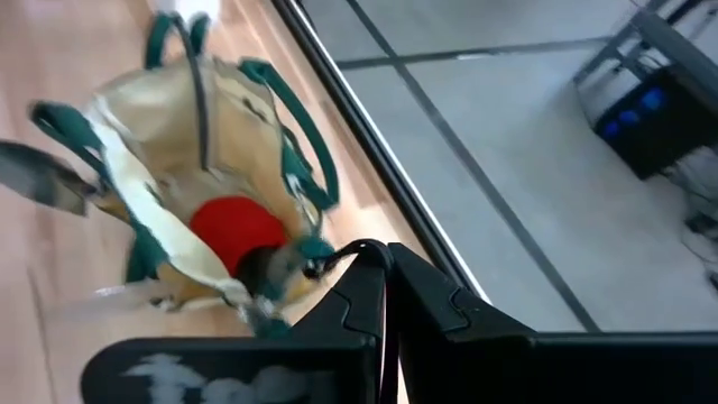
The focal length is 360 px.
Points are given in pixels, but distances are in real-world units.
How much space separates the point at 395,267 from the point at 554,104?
2668mm

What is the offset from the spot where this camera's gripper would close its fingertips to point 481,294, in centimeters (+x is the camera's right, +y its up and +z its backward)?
(13.4, -9.2, -31.4)

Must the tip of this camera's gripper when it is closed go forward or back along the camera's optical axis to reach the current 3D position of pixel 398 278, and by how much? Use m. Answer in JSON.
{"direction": "back", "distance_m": 0.022}

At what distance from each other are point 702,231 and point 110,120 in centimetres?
292.4

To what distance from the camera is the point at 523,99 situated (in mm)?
2266

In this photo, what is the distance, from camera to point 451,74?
2.161 meters

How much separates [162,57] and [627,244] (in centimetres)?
227.3

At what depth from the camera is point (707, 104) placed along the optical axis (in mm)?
1869

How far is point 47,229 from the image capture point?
0.323 m

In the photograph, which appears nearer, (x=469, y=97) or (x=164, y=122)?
(x=164, y=122)

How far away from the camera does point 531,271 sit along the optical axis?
1.606m

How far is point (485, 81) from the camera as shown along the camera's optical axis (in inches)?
88.02

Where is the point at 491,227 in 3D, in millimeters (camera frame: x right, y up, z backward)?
(613, -126, -1663)

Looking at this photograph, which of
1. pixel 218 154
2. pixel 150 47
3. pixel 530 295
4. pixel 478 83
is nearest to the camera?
pixel 150 47

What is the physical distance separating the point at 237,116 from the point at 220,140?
0.156 feet

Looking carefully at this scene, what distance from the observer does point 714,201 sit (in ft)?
7.319

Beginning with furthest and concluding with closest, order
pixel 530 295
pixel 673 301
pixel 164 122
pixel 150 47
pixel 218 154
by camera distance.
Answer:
1. pixel 673 301
2. pixel 530 295
3. pixel 218 154
4. pixel 164 122
5. pixel 150 47

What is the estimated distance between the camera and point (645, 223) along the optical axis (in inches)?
79.45

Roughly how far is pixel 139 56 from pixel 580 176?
87.38 inches

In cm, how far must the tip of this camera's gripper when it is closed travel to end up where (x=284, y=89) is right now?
23.2

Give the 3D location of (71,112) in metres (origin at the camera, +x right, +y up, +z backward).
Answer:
(-0.181, 0.055, -0.228)

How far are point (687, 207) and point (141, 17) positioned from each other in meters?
2.919

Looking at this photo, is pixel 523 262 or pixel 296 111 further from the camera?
pixel 523 262

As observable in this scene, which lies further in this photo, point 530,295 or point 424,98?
point 424,98

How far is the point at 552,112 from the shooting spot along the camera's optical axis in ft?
7.528

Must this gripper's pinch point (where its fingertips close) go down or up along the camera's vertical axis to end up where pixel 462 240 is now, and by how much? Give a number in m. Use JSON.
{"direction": "down", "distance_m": 0.159}

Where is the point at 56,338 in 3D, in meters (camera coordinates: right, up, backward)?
(-0.240, -0.110, -0.287)
